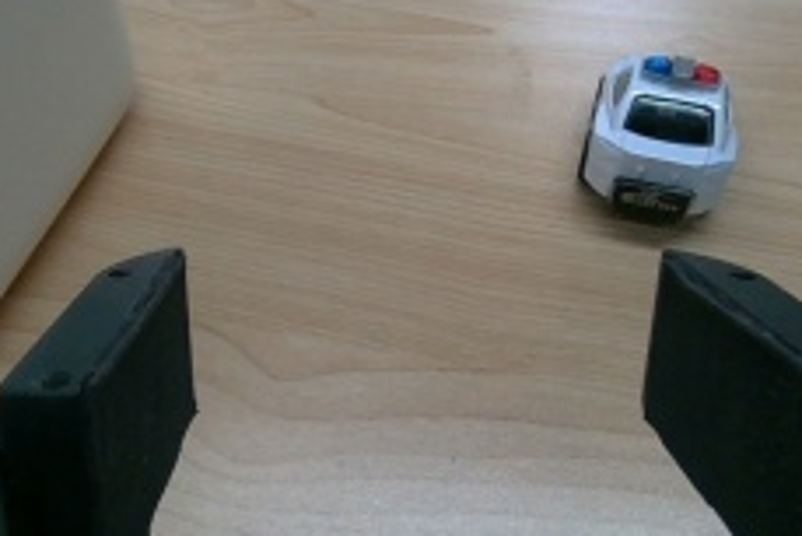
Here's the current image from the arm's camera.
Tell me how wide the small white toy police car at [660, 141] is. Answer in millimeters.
My estimate is 40 mm.
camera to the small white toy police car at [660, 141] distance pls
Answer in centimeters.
Depth: 21.2 cm.
